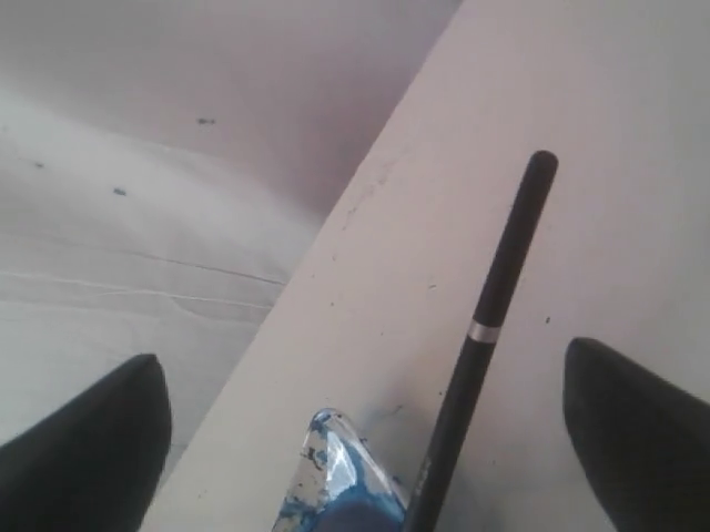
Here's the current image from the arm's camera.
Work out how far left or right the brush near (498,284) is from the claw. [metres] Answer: right: 0.043 m
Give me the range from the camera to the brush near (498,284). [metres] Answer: 0.165 m
